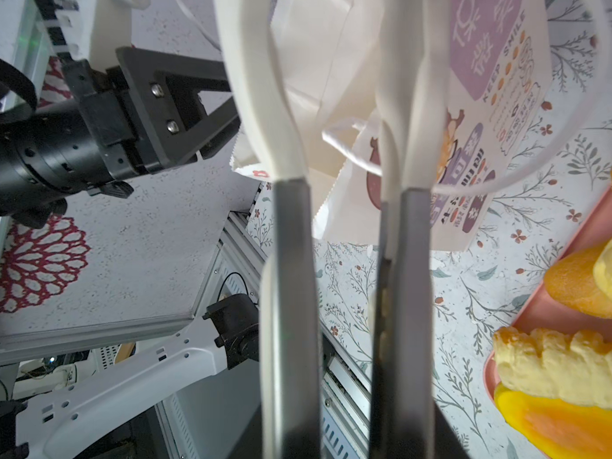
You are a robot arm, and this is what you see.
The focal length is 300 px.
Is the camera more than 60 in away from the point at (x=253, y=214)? No.
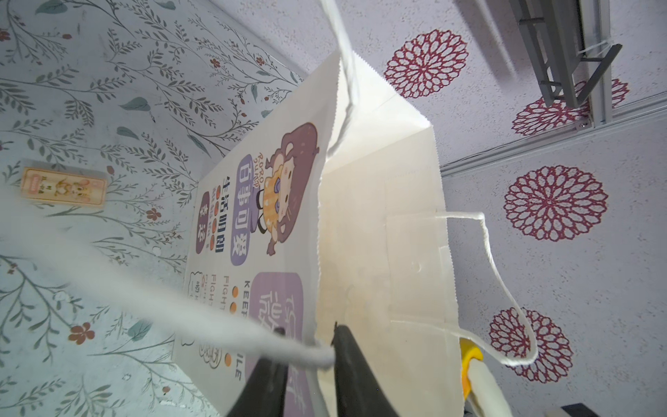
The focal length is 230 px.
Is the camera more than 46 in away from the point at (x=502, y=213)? No.
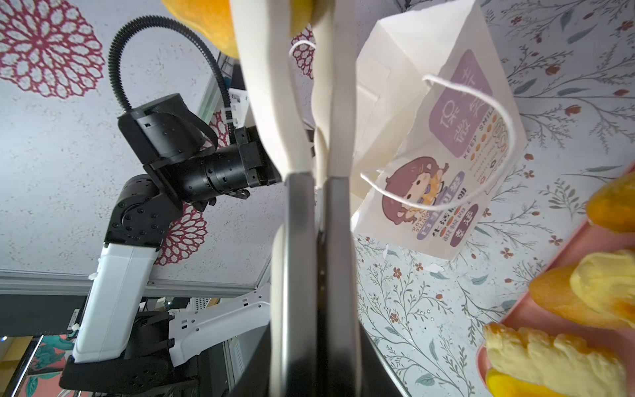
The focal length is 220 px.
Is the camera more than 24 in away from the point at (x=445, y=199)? No.
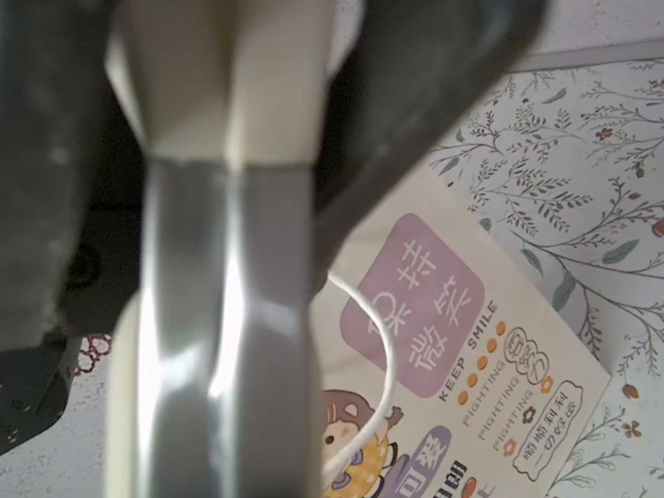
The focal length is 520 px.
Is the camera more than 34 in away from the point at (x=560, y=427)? No.
